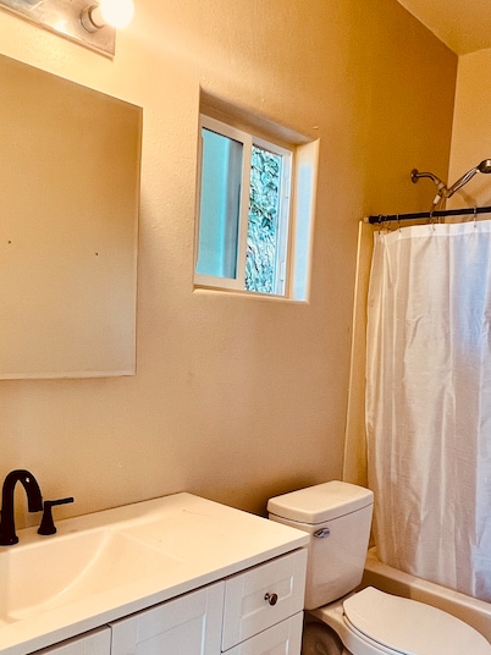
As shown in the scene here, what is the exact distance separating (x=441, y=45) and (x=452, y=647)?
2.54 meters

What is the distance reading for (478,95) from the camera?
2916mm

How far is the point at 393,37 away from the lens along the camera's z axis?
2.54 m

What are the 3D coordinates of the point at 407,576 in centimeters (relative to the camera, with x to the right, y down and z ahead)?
(66, 101, 229)

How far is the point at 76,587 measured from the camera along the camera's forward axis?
1250 millimetres

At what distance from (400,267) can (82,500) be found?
1535mm

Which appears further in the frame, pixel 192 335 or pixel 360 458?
pixel 360 458

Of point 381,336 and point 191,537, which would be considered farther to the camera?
point 381,336

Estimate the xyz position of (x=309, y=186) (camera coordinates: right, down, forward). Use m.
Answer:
(0.23, -0.50, 2.18)

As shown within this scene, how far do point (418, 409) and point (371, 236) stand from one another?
74 cm

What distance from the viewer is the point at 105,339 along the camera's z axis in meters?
1.44

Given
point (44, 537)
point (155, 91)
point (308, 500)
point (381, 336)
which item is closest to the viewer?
point (44, 537)

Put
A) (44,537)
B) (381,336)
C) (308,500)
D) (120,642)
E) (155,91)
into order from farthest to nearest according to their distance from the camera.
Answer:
1. (381,336)
2. (308,500)
3. (155,91)
4. (44,537)
5. (120,642)

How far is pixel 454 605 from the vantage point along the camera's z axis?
2115mm

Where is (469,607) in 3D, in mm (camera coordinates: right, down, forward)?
(831, 1040, 2086)

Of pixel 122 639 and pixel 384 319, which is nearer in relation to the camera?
pixel 122 639

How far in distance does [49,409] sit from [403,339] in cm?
147

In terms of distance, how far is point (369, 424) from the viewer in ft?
7.98

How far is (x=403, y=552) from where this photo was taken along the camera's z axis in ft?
7.61

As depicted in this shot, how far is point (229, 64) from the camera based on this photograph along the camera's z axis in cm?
185

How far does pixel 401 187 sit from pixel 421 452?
115cm

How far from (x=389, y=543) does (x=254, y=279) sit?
1.24 metres

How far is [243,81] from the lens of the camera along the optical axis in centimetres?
191
